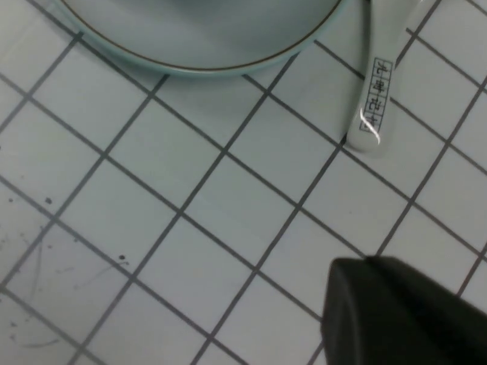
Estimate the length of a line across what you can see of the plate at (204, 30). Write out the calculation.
True span ≈ 14.4 cm
Opposite edges: (56, 2), (344, 2)
Span in the image = 344 − 56 = 288 px
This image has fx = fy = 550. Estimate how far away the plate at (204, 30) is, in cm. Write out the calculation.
Distance = focal length × true span ÷ span in the image = 550 × 14.4 ÷ 288 = 27.5 cm
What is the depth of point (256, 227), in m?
0.28
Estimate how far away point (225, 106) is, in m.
0.29
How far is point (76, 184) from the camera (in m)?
0.27
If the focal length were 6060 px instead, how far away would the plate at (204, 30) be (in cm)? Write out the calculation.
Distance = focal length × true span ÷ span in the image = 6060 × 14.4 ÷ 288 = 303.0 cm
